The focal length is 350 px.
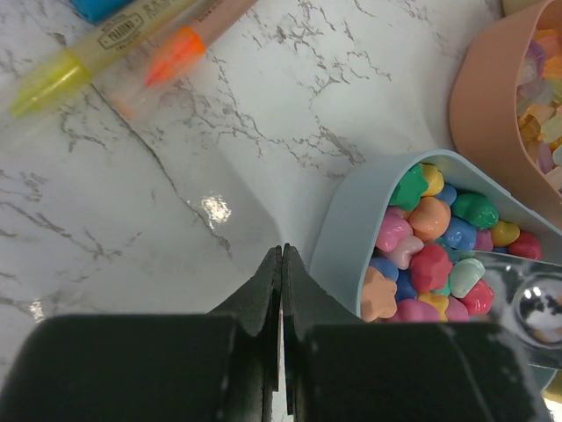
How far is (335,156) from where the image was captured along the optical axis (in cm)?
17.5

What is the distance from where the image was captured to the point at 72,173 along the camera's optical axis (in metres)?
0.120

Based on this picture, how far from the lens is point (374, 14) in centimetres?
18.1

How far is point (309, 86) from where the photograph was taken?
0.165 metres

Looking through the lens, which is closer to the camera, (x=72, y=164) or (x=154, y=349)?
(x=154, y=349)

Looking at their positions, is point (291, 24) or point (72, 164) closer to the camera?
point (72, 164)

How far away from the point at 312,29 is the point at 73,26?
0.100m

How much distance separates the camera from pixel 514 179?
203 millimetres

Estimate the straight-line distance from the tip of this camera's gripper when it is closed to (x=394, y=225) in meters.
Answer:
0.054

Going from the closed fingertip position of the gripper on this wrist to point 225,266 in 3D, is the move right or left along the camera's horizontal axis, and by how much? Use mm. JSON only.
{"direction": "left", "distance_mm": 25}

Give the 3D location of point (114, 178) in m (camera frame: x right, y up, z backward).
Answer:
(-0.063, 0.012, -0.126)

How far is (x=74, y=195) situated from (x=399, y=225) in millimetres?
135

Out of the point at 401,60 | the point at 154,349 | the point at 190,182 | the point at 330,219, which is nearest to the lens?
the point at 154,349

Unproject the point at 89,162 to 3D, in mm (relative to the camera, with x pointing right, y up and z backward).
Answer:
(-70, 18, -122)

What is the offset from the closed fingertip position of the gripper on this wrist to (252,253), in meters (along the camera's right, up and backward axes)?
(-0.014, 0.000, -0.006)

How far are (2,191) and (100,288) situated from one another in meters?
0.045

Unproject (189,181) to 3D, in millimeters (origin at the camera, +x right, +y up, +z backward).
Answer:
(-39, 12, -140)

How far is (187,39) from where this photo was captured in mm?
127

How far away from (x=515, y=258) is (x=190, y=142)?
0.184 meters

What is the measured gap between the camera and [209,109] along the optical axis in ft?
0.466

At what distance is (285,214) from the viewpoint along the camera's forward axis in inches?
6.41

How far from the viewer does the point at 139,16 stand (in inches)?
4.67

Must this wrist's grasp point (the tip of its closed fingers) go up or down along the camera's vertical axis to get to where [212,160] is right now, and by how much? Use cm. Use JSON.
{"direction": "up", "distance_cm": 4.0}

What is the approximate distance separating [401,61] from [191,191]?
13.9cm

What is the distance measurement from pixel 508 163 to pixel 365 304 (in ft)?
0.398

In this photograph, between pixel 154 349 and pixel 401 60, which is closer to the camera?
pixel 154 349

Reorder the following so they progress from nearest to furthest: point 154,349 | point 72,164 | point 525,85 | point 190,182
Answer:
point 154,349 → point 72,164 → point 190,182 → point 525,85
